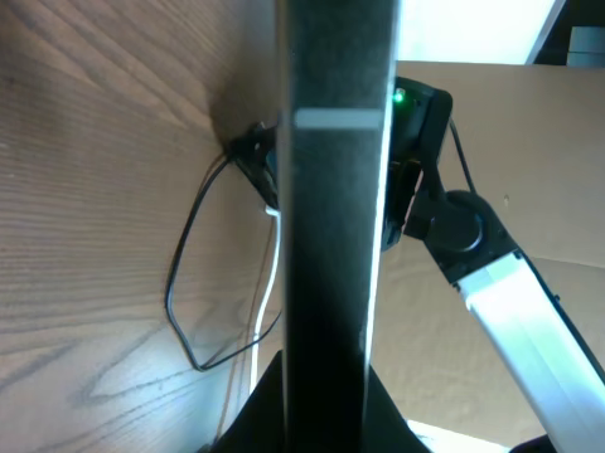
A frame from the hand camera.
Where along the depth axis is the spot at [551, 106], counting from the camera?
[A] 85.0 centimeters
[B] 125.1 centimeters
A
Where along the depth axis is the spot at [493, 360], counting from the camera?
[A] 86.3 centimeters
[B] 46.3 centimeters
A
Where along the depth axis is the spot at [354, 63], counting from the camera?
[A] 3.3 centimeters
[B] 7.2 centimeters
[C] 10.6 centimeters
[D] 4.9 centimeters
D
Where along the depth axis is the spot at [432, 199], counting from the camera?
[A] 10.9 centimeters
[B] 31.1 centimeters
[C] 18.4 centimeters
B
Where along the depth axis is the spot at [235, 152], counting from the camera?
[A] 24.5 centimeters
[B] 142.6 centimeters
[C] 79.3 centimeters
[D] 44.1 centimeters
D
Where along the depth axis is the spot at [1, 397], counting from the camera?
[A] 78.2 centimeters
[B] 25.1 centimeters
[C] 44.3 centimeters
B
